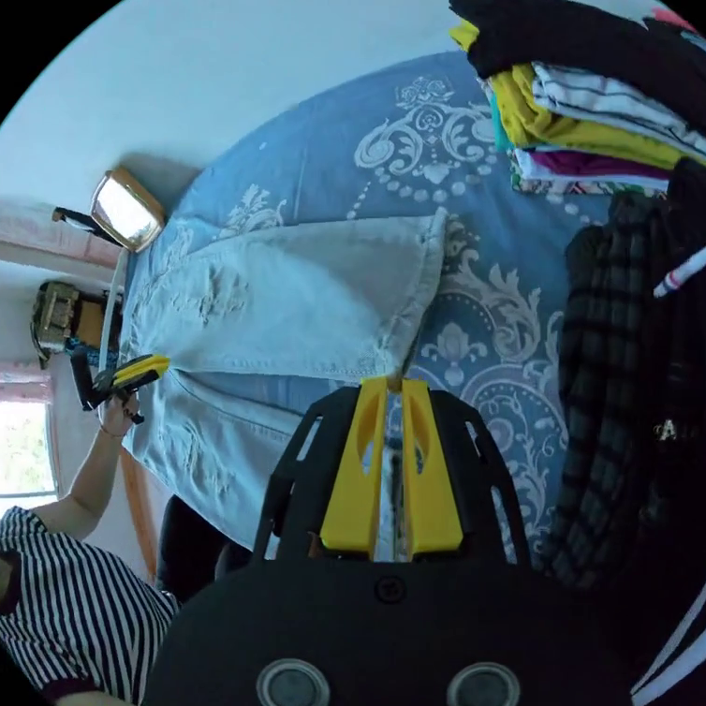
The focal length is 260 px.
How far is point (321, 163) from me, looking through this camera in cm?
=> ~43.4 cm
What's the distance to point (235, 365) from the camera position in cm?
=> ~45.9 cm
Am I right that point (504, 590) is closer to the camera than point (248, 272), or not? Reply YES or NO.
=> YES
Does point (344, 572) appear closer to the camera than point (583, 468) in this picture? Reply YES or NO.
=> YES
What depth would a depth sensor at the camera report for point (197, 460) in cm?
=> ~50.1 cm
Point (248, 272) and point (197, 460): distance in cm?
=> ~40.8 cm
